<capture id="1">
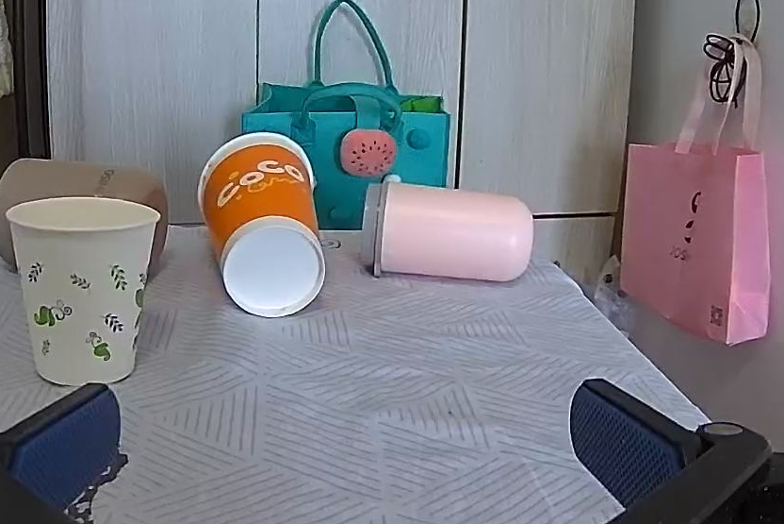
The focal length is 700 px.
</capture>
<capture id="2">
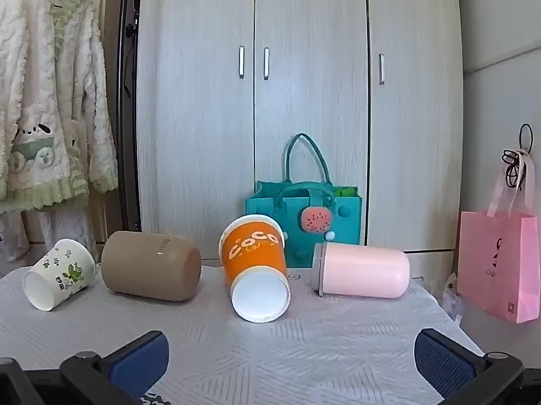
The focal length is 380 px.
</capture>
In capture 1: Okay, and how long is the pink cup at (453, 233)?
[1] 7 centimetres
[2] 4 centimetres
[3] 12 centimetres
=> 3
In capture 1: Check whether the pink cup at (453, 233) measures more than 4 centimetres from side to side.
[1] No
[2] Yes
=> 2
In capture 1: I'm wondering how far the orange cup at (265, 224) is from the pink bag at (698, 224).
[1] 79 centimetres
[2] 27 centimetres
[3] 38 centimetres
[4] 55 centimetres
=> 1
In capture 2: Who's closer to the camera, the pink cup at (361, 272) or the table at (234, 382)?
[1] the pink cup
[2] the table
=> 2
